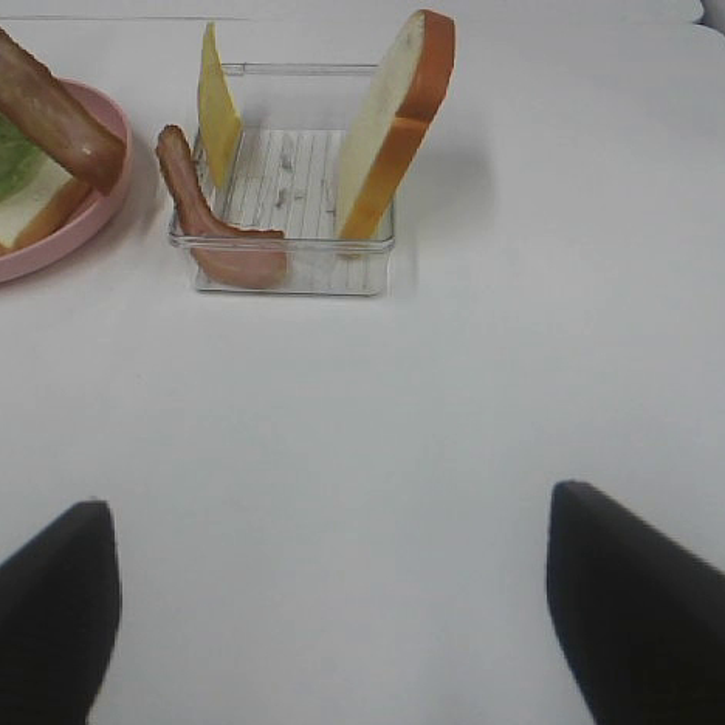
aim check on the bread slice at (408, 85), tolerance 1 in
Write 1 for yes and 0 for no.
0
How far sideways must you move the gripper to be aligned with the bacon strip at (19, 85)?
left 16.2 cm
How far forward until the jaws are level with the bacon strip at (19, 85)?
36.5 cm
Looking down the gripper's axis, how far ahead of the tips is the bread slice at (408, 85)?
33.5 cm
